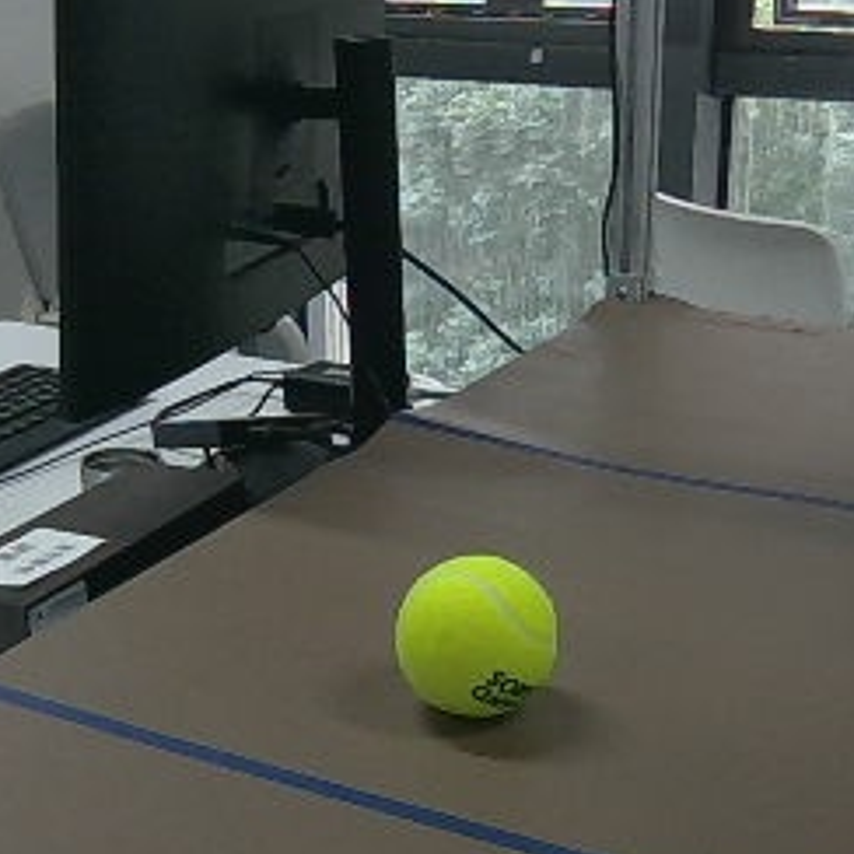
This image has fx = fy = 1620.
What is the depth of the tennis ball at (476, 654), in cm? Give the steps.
True size ~ 6.5 cm
Endpoints: (476, 558), (476, 715)
Size in the image = 715 - 558 = 157 px
Depth = focal length * true size / size in the image = 1620 * 6.5 / 157 = 67.1 cm
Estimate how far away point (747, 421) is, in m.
1.066
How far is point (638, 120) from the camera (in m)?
1.311
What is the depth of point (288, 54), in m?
1.138
